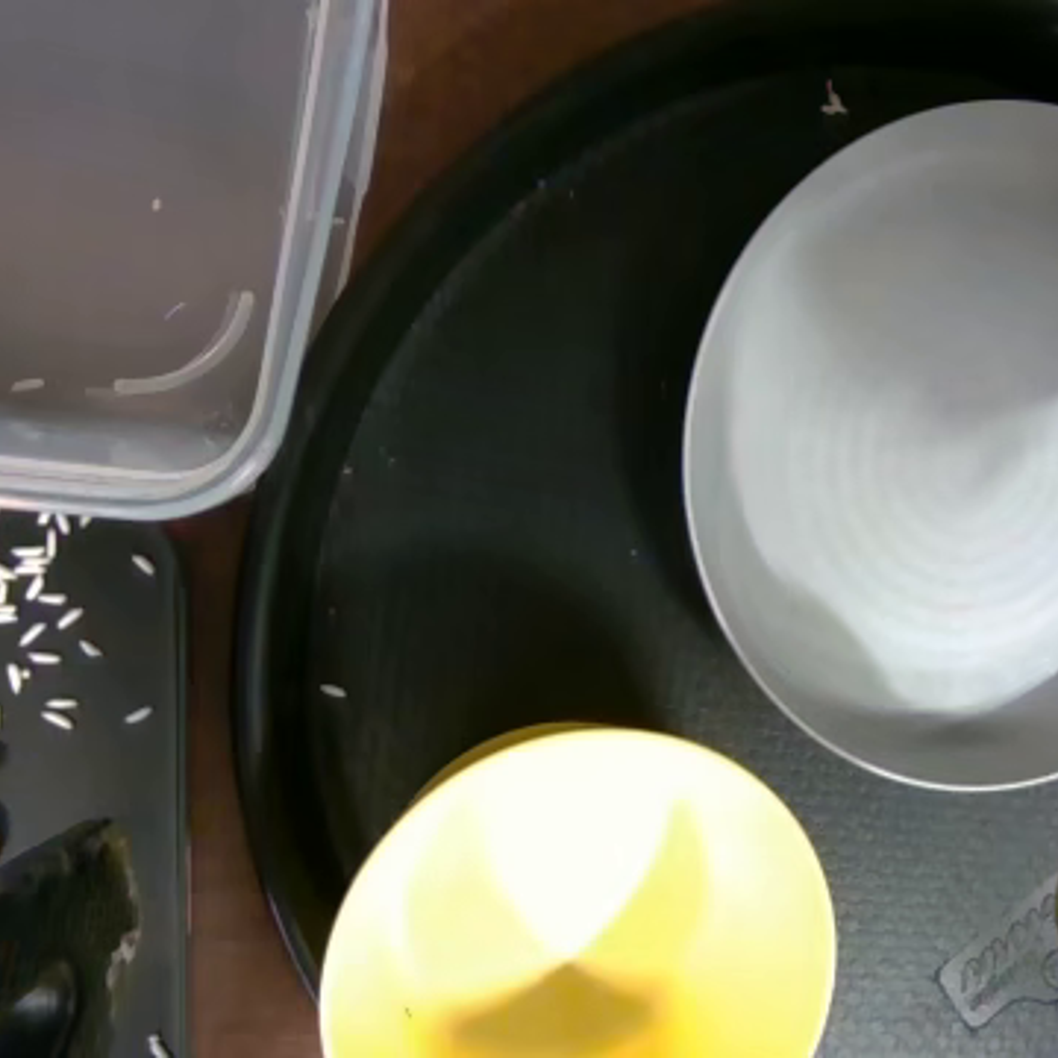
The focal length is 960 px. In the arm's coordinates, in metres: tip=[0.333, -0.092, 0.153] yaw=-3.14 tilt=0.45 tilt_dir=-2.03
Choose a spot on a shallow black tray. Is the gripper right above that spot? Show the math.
Shallow black tray: at (474, 589)
Where the gripper would land: (470, 624)
Error right in the image ~ 0.001 m
Error up in the image ~ 0.009 m
Image right, in the arm's axes = (cos(yaw), sin(yaw)) = (cos(-3.14), sin(-3.14)) = (-1.000, -0.002)
Image up, in the arm's axes = (-sin(yaw), cos(yaw)) = (0.002, -1.000)
Move = error right * image right + error up * image up = 0.001 * (-1.000, -0.002) + 0.009 * (0.002, -1.000) = (-0.001, -0.009) m
New position = tip + move = (0.333, -0.092) + (-0.001, -0.009) = (0.332, -0.101) m
Distance to move = sqrt((-0.001)**2 + (-0.009)**2) = 0.009 m
Lined up (within 0.02 m)? 0.009 < 0.02, so yes
